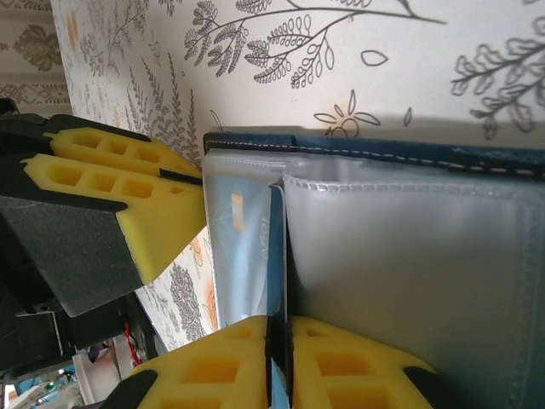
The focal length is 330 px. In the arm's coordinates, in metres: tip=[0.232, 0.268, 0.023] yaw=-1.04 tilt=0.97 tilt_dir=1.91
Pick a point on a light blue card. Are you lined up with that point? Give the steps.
Light blue card: pixel (278, 247)
Going straight down, the gripper lands at: (317, 313)
Error right in the picture ≈ 0.000 m
Error up in the picture ≈ 0.026 m
Picture right, in the arm's axes = (cos(yaw), sin(yaw)) = (cos(-1.04), sin(-1.04)) = (0.506, -0.862)
Picture up, in the arm's axes = (-sin(yaw), cos(yaw)) = (0.862, 0.506)
Move = error right × picture right + error up × picture up = 0.000 × (0.506, -0.862) + 0.026 × (0.862, 0.506) = (0.022, 0.013) m
Target = tip + move = (0.232, 0.268) + (0.022, 0.013) = (0.254, 0.281) m
Length of the move = √(0.022² + 0.013²) = 0.026 m
Lined up (within 0.02 m)? 0.026 ≥ 0.02, so no
